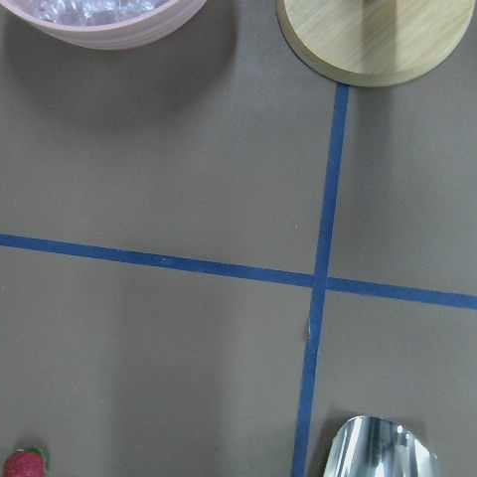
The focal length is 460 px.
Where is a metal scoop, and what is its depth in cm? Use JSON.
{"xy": [382, 453], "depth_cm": 32.9}
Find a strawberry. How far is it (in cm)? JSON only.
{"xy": [24, 463], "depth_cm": 35.2}
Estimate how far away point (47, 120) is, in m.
0.395
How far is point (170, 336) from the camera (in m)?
0.367
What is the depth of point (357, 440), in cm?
33.3
